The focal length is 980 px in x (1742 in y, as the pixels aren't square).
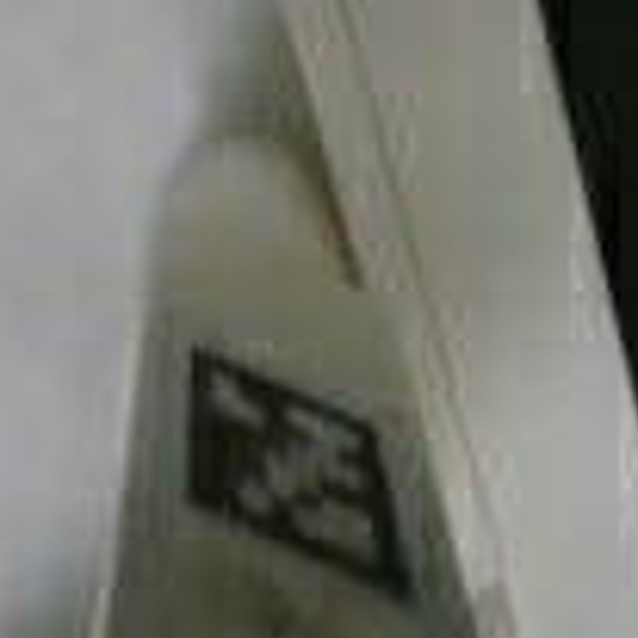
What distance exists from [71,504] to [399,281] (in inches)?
2.38

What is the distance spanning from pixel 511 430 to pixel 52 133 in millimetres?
69

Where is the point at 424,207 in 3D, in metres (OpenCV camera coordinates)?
(0.013, -0.008, 0.122)

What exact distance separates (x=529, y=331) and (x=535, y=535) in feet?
0.054

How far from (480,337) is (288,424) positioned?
1.52 inches

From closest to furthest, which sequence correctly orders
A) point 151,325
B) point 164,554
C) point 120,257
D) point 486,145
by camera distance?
point 164,554 → point 151,325 → point 486,145 → point 120,257

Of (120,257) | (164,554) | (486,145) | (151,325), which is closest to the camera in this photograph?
(164,554)

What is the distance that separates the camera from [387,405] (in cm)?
10.7

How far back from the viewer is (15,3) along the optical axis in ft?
0.452

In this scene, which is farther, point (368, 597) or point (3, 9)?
point (3, 9)

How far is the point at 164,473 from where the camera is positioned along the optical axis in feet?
0.269

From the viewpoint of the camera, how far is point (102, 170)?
144 mm

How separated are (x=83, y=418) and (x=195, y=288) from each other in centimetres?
4.7

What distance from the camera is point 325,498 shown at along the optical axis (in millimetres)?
89

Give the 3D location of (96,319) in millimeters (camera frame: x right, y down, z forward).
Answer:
(-34, 0, 148)

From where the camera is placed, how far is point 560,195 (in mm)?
123

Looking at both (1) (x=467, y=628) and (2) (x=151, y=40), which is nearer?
(1) (x=467, y=628)

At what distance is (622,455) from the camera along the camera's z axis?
131mm

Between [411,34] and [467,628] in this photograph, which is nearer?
[467,628]

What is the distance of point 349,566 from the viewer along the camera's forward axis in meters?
0.083

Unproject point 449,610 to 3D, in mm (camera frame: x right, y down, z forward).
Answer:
(11, 14, 85)

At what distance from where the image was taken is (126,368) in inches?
5.91

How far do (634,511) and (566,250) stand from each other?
0.075 feet
